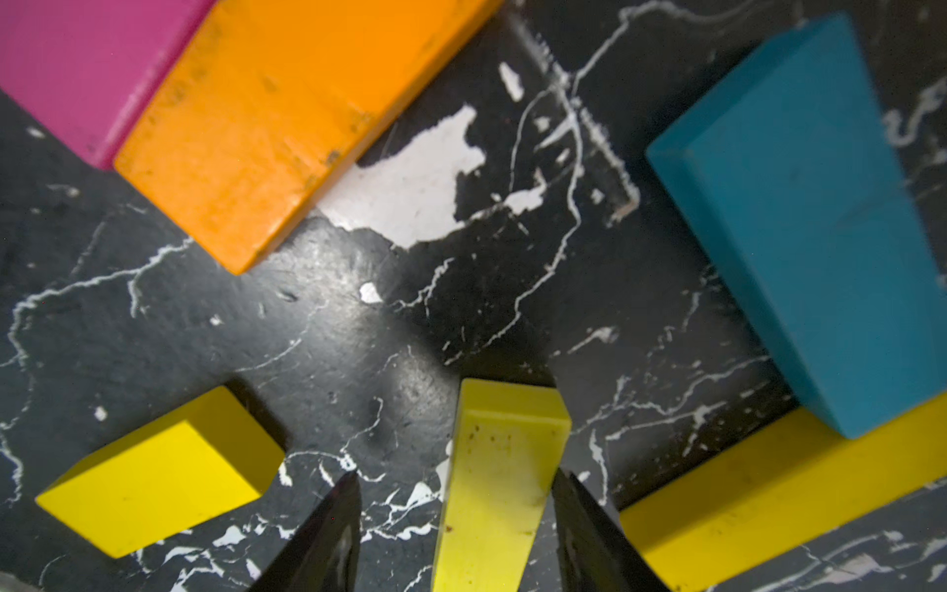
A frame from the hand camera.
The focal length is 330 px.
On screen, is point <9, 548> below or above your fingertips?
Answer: below
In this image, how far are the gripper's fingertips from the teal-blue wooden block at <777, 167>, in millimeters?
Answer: approximately 100 millimeters
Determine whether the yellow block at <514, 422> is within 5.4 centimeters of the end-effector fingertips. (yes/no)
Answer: yes
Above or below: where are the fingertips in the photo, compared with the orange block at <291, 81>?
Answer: below
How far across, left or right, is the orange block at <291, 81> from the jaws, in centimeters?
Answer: left 3.0 centimeters
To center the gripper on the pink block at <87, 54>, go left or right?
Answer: left
